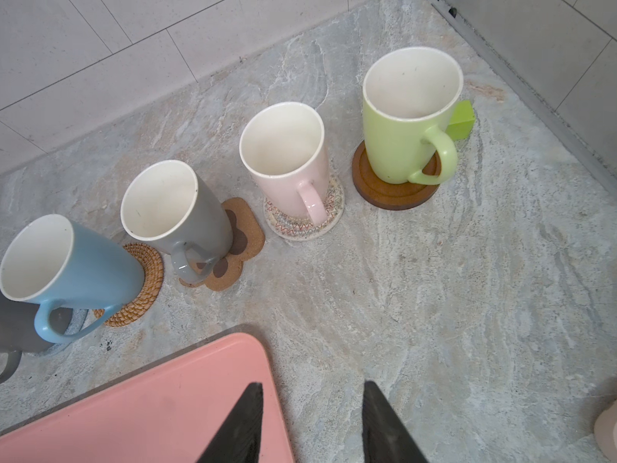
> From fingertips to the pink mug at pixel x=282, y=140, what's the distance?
around 0.242 m
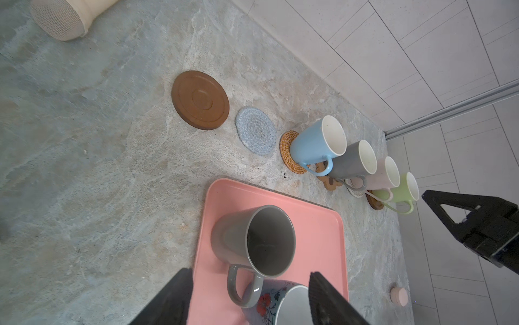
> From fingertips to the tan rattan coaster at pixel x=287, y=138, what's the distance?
around 0.386 m
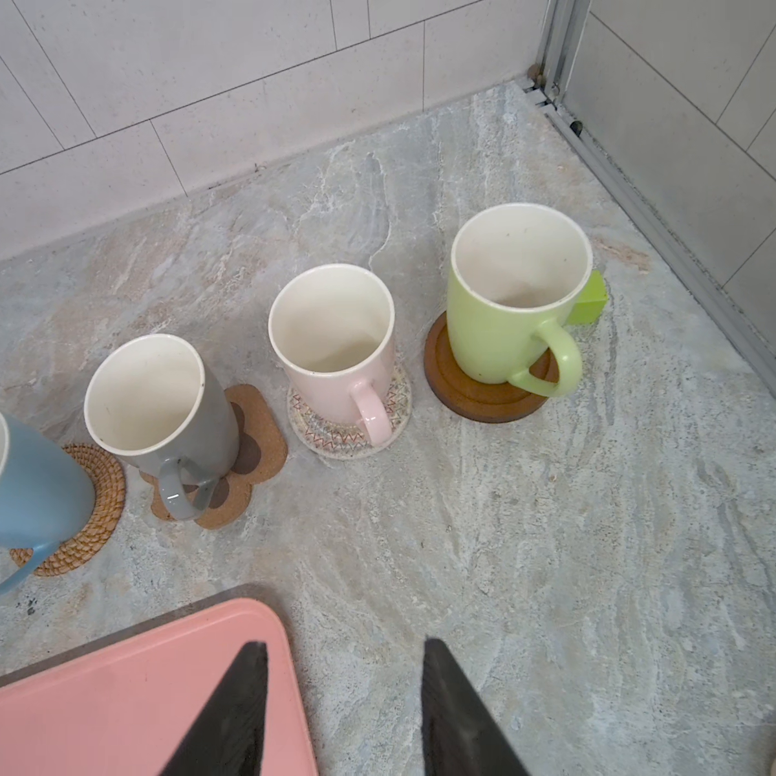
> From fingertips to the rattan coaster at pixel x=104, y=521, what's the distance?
around 0.333 m
